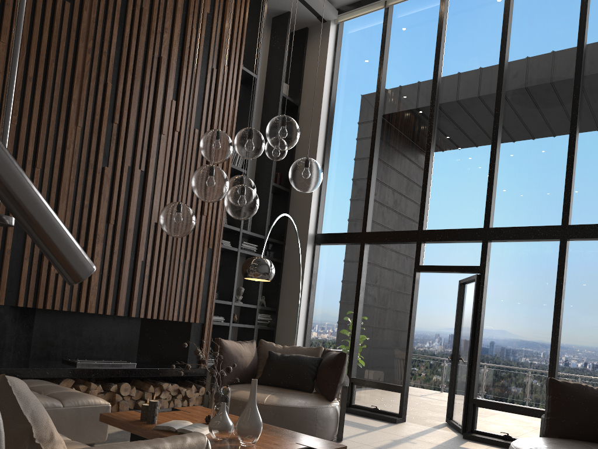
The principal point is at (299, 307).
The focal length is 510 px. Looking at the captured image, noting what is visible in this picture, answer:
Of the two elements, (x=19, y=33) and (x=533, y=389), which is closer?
(x=19, y=33)

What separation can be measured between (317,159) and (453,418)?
421cm

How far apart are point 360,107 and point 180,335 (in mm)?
4267

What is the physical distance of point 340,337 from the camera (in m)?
7.42

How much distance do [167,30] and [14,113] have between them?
212cm

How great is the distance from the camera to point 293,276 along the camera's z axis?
7.72m

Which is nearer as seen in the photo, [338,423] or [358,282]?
[338,423]

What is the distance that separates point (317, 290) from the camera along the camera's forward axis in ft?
25.4

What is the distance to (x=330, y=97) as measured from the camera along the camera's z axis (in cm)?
781

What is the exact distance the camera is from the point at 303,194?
25.4ft

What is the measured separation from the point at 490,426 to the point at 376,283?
237 cm

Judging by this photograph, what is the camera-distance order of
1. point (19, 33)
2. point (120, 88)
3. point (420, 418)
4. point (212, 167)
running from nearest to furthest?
point (19, 33), point (212, 167), point (120, 88), point (420, 418)

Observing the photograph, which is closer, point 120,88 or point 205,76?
point 120,88

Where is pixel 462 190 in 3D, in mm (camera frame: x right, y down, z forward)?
(2085, -1487, 6506)

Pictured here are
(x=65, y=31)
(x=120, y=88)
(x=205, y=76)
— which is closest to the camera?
(x=65, y=31)

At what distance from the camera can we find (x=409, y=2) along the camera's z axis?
23.8 feet

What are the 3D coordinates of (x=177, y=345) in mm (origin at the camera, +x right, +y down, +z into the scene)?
(-1497, 469, 6316)

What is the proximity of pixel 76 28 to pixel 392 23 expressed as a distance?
4.50m

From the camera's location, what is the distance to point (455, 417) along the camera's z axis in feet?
22.1

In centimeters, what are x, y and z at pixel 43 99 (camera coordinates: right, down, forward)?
(-238, -194, 476)

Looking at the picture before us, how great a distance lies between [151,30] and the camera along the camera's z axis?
558 cm

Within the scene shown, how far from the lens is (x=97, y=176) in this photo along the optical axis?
205 inches

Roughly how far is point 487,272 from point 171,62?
4.43m
